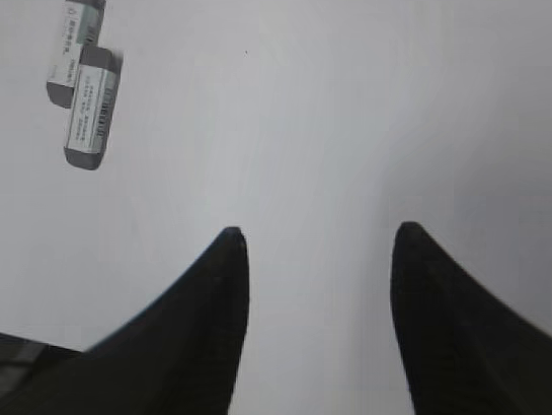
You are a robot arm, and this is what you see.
[INFO] forward gripper travel left to the grey eraser @ (79, 24): 18 centimeters
[INFO] left-right and up-down from the gripper axis to the grey eraser @ (79, 24): left by 13 centimeters, up by 3 centimeters
